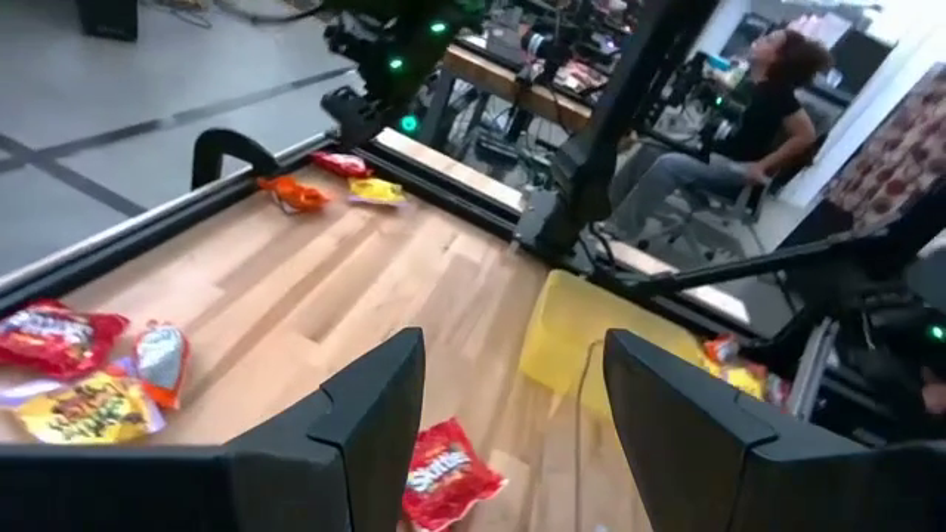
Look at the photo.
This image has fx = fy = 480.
Prompt: Tell me whether the hand should shift up or down, as the wrist camera sees it, to point at the red candy packet seen at [451, 481].
Response: down

Prompt: Left/right offset of the red candy packet seen at [451, 481] with respect to the end effector? Measure in mm.
Response: left: 28mm

Prompt: How far ahead of your fingertips is the red candy packet seen at [451, 481], counting only the way the gripper faces? Measure in mm.
Response: 172mm

